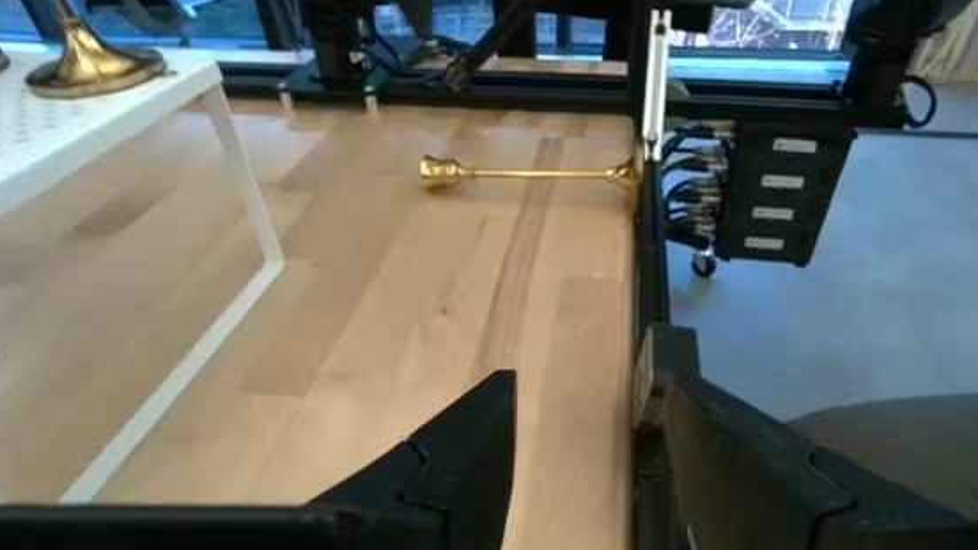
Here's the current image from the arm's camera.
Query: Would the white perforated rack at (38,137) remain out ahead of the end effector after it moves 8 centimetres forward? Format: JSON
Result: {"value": true}
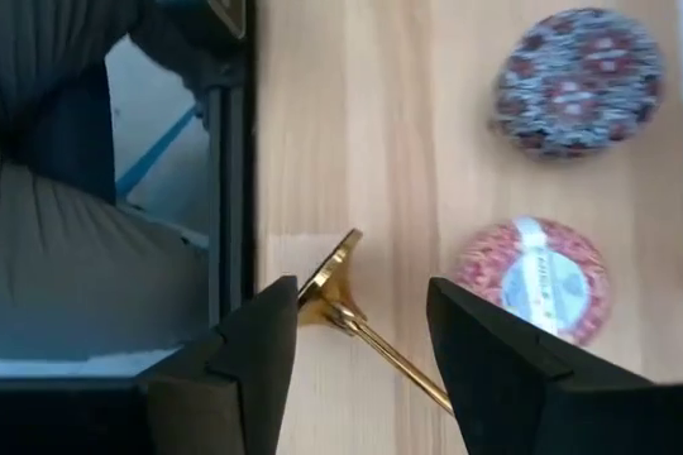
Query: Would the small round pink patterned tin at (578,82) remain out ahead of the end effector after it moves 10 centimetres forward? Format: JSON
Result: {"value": false}
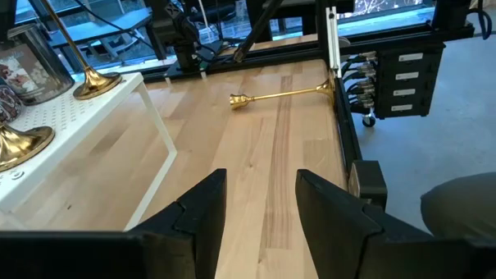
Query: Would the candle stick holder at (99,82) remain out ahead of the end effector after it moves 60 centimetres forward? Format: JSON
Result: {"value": false}
